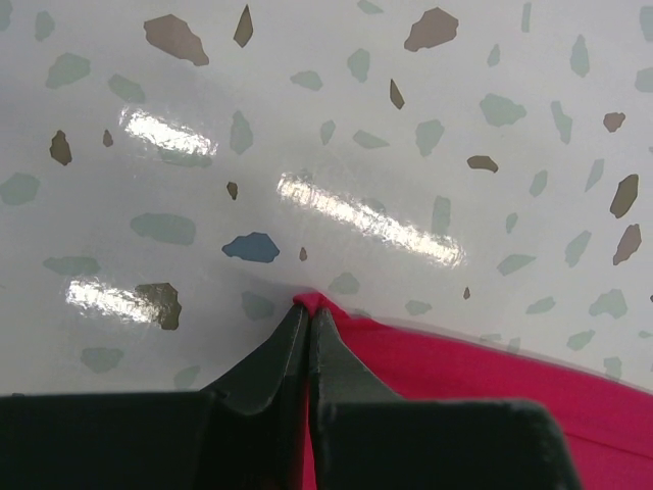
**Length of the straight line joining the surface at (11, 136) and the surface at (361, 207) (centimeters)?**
11.6

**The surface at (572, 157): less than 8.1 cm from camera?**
no

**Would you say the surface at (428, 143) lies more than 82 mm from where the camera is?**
yes

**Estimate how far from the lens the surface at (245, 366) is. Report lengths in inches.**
3.5

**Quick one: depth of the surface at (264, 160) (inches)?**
5.5

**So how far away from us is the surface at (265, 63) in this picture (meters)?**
0.134

